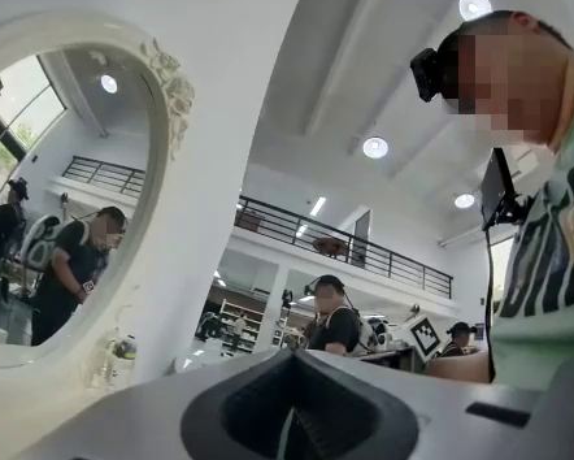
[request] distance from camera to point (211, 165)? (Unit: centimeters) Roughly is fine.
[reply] Somewhere near 84 cm.
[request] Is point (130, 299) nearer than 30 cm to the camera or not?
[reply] no
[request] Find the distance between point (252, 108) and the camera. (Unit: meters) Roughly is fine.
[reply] Around 1.18 m.
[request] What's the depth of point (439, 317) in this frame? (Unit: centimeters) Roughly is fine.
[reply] 459 cm, roughly.
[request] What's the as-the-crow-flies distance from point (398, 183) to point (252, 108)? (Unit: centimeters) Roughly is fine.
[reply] That's roughly 568 cm.
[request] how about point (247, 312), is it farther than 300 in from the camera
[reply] no
